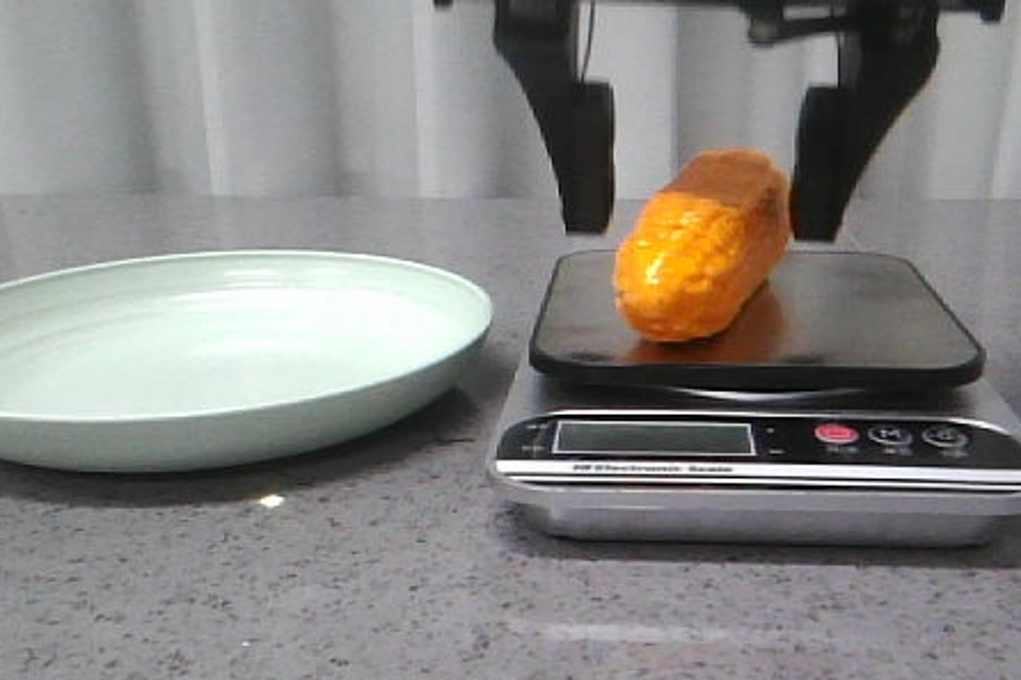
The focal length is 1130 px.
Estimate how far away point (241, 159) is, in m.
0.758
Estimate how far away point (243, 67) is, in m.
0.738
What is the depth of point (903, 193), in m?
0.820
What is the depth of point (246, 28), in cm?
73.1
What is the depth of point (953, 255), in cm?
83.7
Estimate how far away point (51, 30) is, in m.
0.740
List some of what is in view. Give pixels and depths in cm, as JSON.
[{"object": "pale green plate", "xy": [65, 369], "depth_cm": 42.5}]
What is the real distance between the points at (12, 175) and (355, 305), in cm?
43.7
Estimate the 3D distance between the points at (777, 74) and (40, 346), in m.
0.544
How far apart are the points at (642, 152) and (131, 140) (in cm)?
36.5
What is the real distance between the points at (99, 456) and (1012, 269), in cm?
64.5
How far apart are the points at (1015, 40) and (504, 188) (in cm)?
35.7
